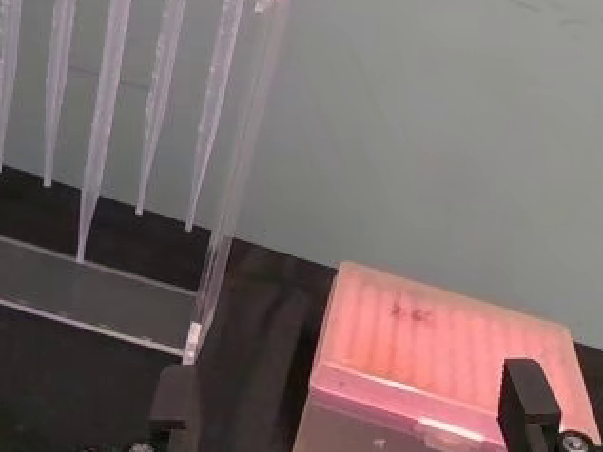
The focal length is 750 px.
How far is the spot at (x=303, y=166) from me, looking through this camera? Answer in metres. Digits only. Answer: 0.762
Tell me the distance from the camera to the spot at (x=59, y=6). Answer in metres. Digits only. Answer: 0.301
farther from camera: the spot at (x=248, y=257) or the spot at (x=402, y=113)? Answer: spot at (x=402, y=113)
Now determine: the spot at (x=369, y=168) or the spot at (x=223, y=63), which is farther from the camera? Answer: spot at (x=369, y=168)
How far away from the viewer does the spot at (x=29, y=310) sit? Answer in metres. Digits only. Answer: 0.361
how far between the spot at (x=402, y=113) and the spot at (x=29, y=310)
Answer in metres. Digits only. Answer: 0.447
